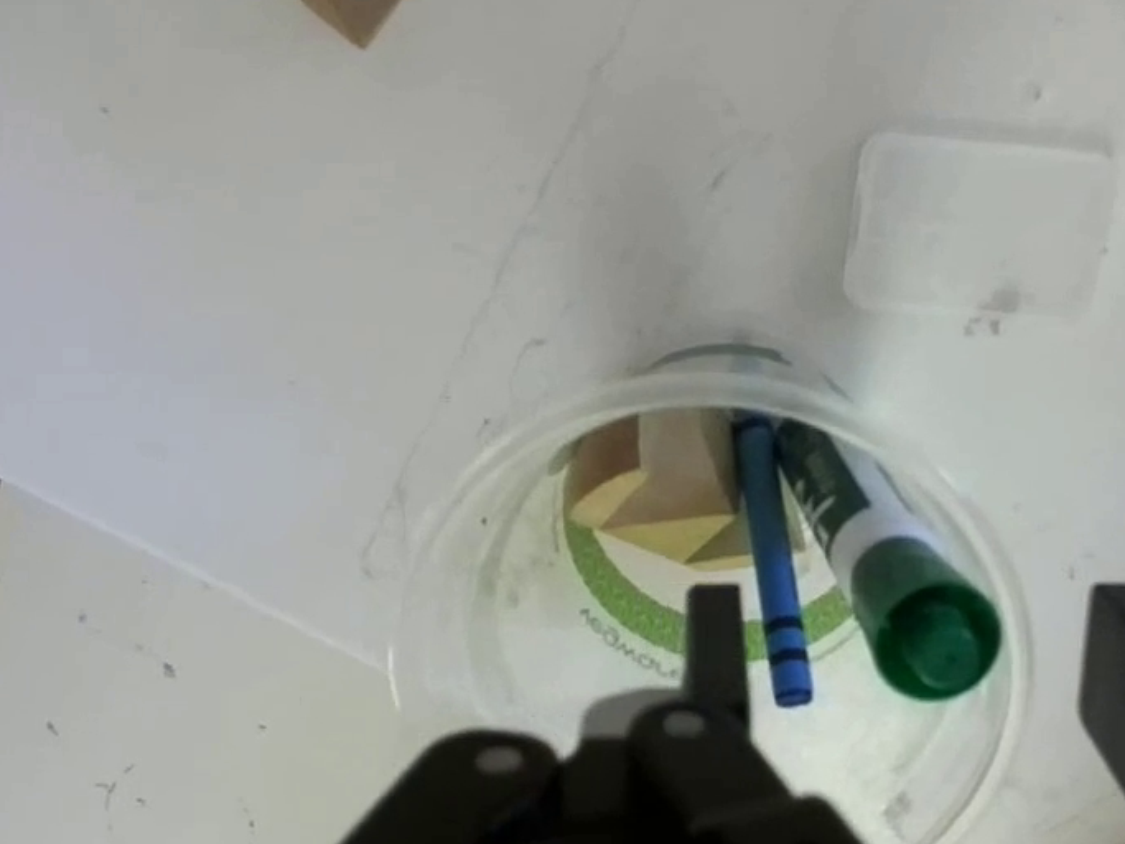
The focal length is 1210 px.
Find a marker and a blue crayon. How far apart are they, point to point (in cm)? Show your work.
Marker: pixel (926, 614), depth ≈ 16.8 cm
Blue crayon: pixel (765, 515), depth ≈ 23.6 cm
Difference across the image ≈ 2.3 cm
Depth difference = 23.6 - 16.8 = 6.8 cm
Distance = √(difference across the image² + depth difference²) = √(2.3² + 6.8²) = 7.2 cm
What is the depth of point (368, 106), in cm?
25.9
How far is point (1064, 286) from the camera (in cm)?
26.8
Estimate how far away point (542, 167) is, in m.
0.26
